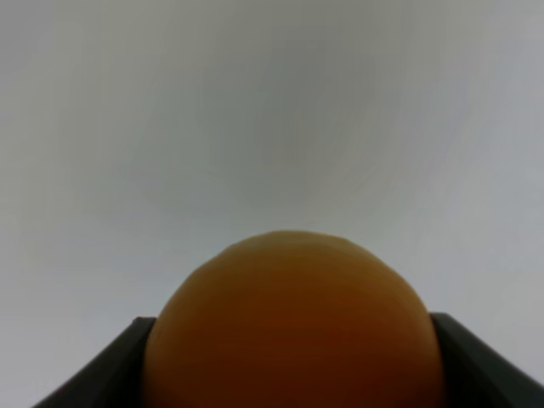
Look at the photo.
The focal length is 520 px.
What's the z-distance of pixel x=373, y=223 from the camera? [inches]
8.1 in

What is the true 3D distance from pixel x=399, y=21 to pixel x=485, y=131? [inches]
1.9 in

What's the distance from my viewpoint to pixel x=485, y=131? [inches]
7.3 in

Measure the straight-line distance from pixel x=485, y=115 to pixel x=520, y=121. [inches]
0.5 in

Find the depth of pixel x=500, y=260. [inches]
8.0 in

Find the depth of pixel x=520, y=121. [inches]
7.1 in

